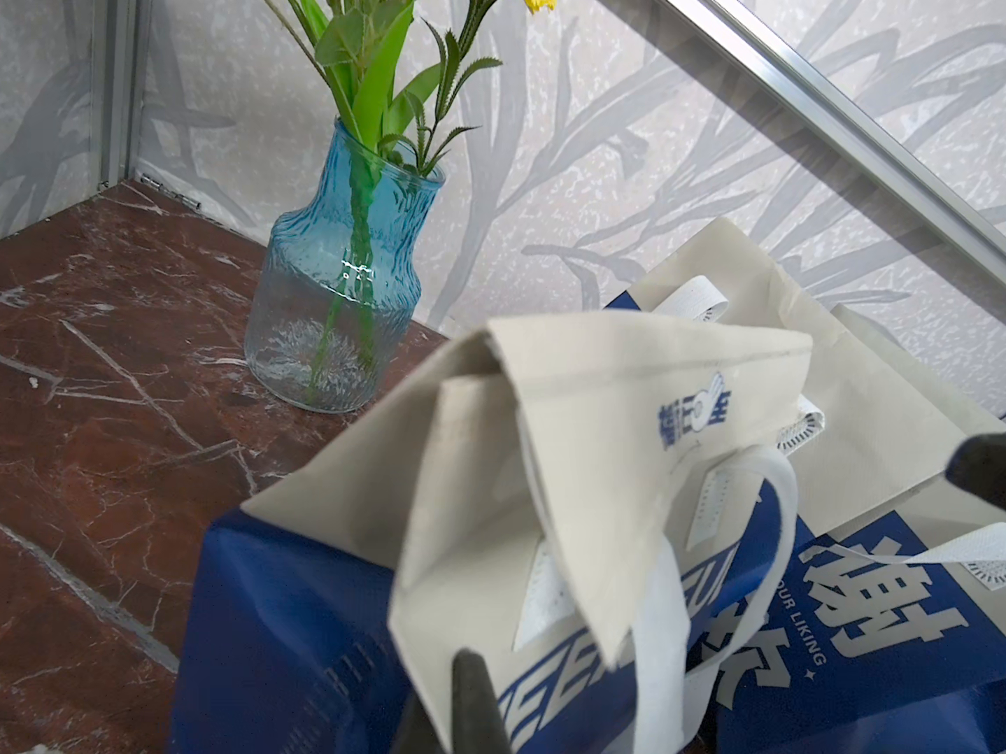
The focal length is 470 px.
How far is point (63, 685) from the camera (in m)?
0.21
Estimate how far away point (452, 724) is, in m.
0.08
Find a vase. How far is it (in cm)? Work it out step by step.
Position in the image: (337, 293)
Edges: (281, 397), (394, 165)
Apparent size = √((394 − 281)² + (397 − 165)²) = 258 px
Real size ≈ 18.9 cm
Depth = focal length × real size / apparent size = 470 × 18.9 / 258 = 34.4 cm
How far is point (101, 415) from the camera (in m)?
0.31
